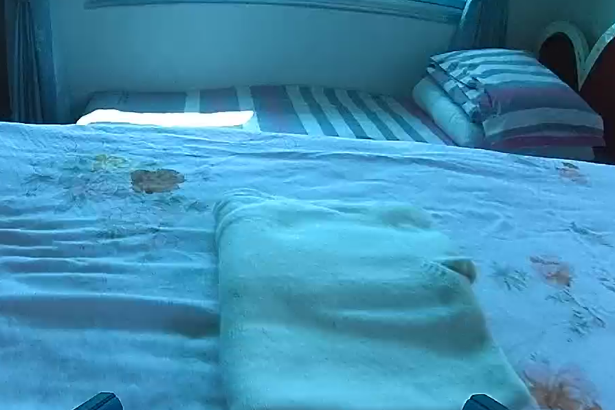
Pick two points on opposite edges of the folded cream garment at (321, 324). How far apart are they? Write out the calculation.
Actual size ≈ 18.4 cm
Edges: (219, 328), (485, 320)
Size in the image = √((485 − 219)² + (328 − 320)²) = 266 px
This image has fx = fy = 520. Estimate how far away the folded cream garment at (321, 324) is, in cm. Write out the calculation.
Depth = focal length × actual size / size in the image = 520 × 18.4 / 266 = 36.0 cm
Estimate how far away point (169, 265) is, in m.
0.428
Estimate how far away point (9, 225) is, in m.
0.456
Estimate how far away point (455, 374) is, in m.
0.315
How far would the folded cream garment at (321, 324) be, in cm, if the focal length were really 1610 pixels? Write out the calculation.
Depth = focal length × actual size / size in the image = 1610 × 18.4 / 266 = 111.4 cm
